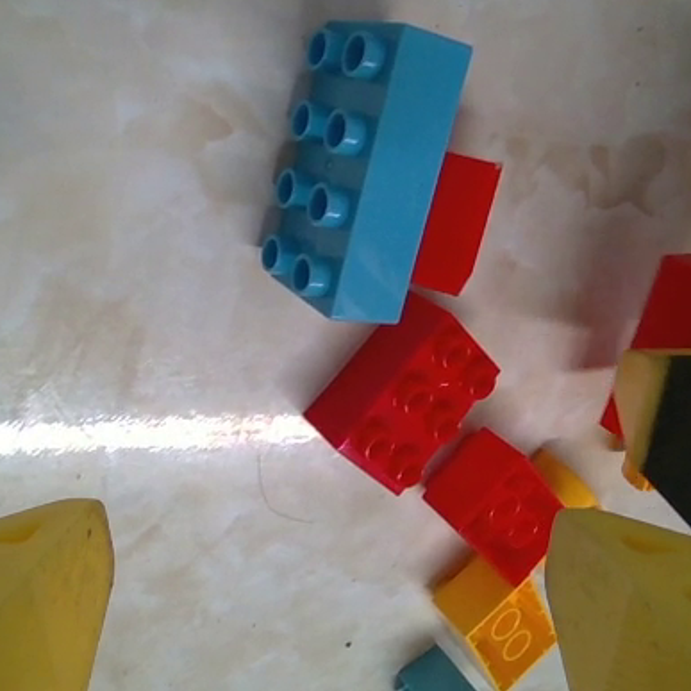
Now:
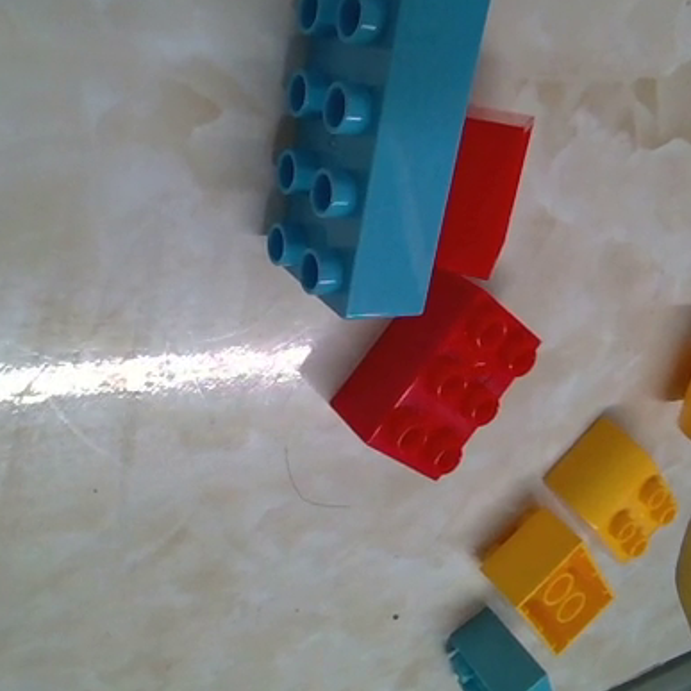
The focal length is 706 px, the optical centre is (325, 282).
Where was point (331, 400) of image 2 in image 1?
[305, 412]
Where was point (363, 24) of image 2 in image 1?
[365, 61]
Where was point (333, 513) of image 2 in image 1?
[297, 526]
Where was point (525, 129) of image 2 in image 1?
[497, 167]
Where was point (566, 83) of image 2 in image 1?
[531, 141]
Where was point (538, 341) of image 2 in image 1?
[497, 370]
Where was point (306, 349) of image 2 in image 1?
[286, 359]
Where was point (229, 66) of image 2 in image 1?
[243, 92]
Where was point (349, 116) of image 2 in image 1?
[347, 139]
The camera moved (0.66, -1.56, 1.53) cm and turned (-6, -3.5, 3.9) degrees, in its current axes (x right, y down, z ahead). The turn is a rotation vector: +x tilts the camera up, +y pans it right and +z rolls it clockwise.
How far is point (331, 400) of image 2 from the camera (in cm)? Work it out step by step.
Same point in image 1: (305, 412)
Lens distortion: small
Without the rotation = (305, 412) rotated by (6, 3.5, -3.9) degrees = (354, 336)
Shift in y = 336 - 400 = -64 px
Pixels from centre = 336 - 282 = 54 px
Depth = (focal length * move down - pixels from centre * move ahead) / shift = (706 * (-1.56) - 54 * 1.53) / (-64) = (-1101.36 - 82.62) / (-64) = -1183.98 / (-64) = 18.5 cm
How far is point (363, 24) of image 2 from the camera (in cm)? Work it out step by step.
Same point in image 1: (365, 61)
Lens distortion: small
Without the rotation = (365, 61) rotated by (6, 3.5, -3.9) degrees = (393, -28)
Shift in y = -28 - 24 = -52 px
Pixels from centre = -28 - 282 = -310 px
Depth = (focal length * move down - pixels from centre * move ahead) / shift = (706 * (-1.56) - (-310) * 1.53) / (-52) = (-1101.36 - (-474.3)) / (-52) = -627.06 / (-52) = 12.1 cm
